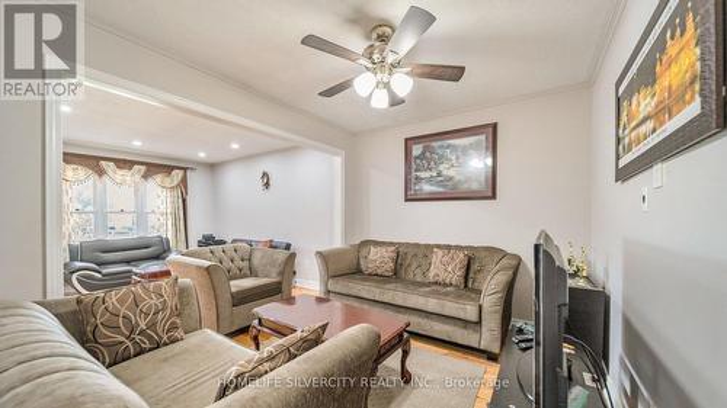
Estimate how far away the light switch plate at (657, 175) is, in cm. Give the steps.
Edge pixels: (657, 163), (657, 188)
Real span ≈ 10.4 cm
Span in the image = 188 - 163 = 25 px
Focal length ≈ 280 px
Distance = focal length × real span / span in the image = 280 × 10.4 / 25 = 116.5 cm
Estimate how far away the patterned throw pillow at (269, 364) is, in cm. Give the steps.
Edge pixels: (217, 387), (328, 325)
Real span ≈ 41.4 cm
Span in the image = √((328 - 217)² + (387 - 325)²) = 127 px
Distance = focal length × real span / span in the image = 280 × 41.4 / 127 = 91.3 cm
